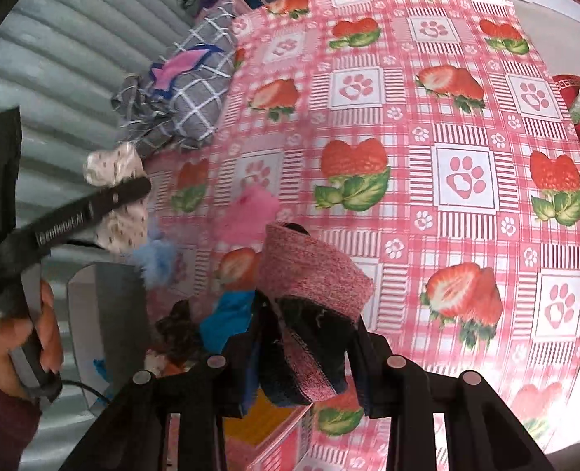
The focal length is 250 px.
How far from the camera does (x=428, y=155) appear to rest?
8.95 inches

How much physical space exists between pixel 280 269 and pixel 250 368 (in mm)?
42

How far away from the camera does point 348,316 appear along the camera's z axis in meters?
0.091

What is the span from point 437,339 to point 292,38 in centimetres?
48.4

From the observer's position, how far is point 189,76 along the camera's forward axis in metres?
0.327

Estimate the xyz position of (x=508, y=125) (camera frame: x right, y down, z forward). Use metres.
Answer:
(0.242, -0.131, 0.186)

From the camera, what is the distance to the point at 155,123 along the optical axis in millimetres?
383

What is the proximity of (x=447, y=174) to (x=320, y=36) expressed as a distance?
304 mm

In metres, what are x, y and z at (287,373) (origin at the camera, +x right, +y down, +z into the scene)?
(-0.002, 0.055, 0.090)

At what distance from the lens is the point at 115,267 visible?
0.343 m

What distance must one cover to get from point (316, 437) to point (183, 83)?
52.2 centimetres

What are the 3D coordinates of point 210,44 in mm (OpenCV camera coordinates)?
(-141, -326, 328)

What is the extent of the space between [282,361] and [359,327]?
0.110 ft

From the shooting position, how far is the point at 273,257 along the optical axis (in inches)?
4.18

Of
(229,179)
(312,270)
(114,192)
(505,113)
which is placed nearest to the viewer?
(312,270)

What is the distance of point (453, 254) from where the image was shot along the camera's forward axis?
0.669ft

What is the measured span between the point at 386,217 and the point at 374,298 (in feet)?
0.267

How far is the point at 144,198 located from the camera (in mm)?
187

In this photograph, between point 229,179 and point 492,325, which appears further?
point 229,179

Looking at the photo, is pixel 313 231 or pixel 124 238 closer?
pixel 124 238

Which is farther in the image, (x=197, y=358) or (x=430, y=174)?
(x=197, y=358)

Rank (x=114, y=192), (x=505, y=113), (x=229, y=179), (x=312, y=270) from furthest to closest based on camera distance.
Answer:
(x=229, y=179), (x=505, y=113), (x=114, y=192), (x=312, y=270)

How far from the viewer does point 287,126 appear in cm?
30.8
